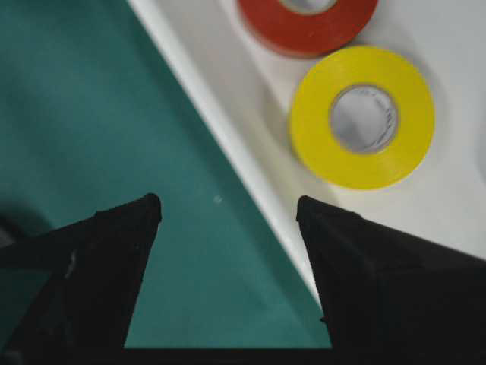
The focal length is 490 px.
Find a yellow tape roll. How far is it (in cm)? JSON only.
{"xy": [360, 68], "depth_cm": 24.7}
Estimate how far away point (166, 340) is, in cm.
27.5
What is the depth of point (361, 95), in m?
0.26
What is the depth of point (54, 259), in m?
0.09
